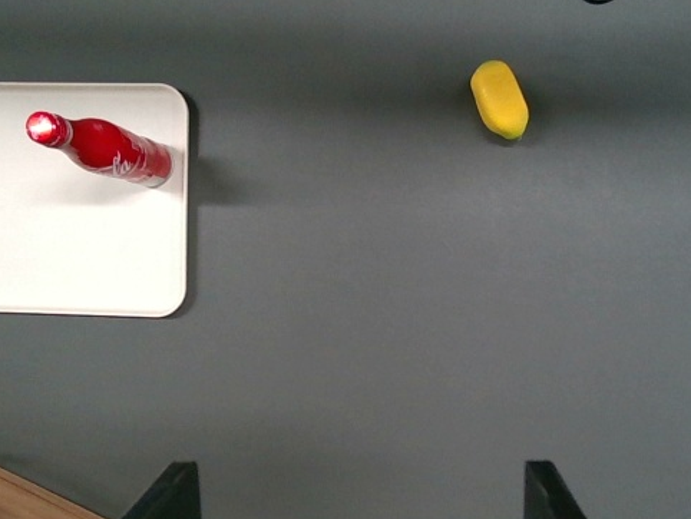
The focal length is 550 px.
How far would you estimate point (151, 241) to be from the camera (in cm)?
66.4

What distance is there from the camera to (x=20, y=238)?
0.684 metres

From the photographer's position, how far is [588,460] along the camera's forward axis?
60.0 cm

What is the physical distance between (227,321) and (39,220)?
0.835 feet

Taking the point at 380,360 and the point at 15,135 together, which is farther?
the point at 15,135

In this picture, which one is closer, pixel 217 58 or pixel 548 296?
pixel 548 296

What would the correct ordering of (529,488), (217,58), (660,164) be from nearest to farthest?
(529,488)
(660,164)
(217,58)

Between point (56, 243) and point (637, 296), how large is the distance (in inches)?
26.63

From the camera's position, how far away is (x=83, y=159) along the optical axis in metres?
0.531

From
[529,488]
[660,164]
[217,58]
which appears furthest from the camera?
[217,58]

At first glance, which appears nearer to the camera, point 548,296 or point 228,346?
point 548,296

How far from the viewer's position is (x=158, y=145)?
64.1 centimetres

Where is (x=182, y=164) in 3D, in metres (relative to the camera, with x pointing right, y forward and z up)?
(-0.187, 0.661, 0.110)

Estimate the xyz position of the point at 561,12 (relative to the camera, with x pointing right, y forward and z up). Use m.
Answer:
(0.244, 0.613, 0.280)

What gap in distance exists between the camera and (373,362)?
2.073ft

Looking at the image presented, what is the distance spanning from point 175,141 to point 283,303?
0.741ft

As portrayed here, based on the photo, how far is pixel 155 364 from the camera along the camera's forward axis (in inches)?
26.12

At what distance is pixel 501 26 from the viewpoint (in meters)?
0.621

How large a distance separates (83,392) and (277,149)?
14.48 inches

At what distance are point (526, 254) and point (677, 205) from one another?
0.583 feet

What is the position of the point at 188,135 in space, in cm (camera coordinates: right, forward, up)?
(-18.1, 66.2, 14.4)

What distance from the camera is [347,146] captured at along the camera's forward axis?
2.099 feet

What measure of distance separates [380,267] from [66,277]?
1.217 feet
